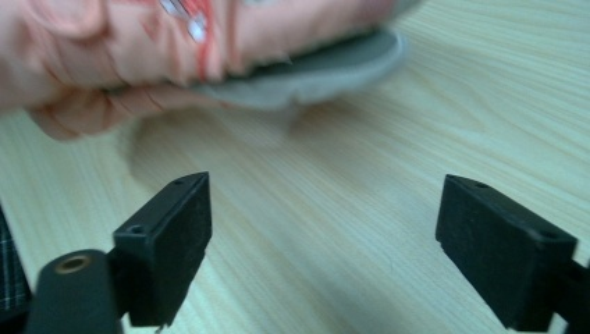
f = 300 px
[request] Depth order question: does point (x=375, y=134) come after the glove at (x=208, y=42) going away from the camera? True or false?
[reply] true
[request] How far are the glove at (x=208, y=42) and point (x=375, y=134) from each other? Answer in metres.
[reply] 0.106m
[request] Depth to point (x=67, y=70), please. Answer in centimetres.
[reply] 13.8cm
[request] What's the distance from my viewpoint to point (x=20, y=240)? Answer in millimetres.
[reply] 177mm
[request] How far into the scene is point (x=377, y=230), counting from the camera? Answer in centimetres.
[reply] 15.1cm
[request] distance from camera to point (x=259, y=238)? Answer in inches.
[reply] 6.2in
